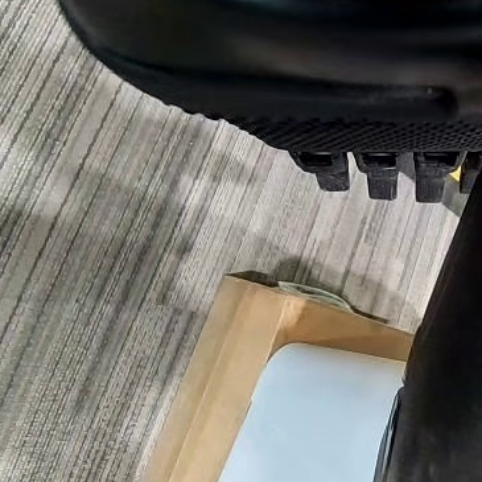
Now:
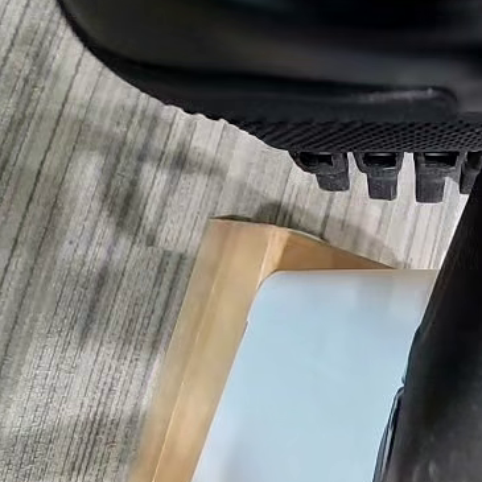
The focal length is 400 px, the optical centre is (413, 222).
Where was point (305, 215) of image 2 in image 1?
[325, 271]
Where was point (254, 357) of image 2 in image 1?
[254, 445]
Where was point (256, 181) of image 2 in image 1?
[277, 236]
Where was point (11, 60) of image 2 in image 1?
[34, 113]
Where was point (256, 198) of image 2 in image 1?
[276, 254]
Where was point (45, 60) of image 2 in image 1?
[70, 114]
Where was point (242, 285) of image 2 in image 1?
[250, 356]
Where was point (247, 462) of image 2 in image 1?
out of view
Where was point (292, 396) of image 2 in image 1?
out of view
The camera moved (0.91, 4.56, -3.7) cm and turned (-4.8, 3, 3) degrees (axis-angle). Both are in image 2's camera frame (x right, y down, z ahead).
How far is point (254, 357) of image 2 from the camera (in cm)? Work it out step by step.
Match in image 1: (254, 445)
Lens distortion: small
Corrected for the turn = (254, 445) rotated by (4.8, -3, -3) degrees = (248, 415)
Shift in y = 415 - 357 = 58 px
Pixels from centre = 415 - 222 = 193 px
Depth = (focal length · move down - pixels from centre · move ahead) / shift = (400 · 4.56 - 193 · (-3.7)) / 58 = (1824 - (-714.1)) / 58 = 2538.1 / 58 = 43.8 cm
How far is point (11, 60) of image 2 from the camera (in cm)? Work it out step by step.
Match in image 1: (34, 113)
Lens distortion: too large to triangulate
Estimated depth ≈ 41.1 cm
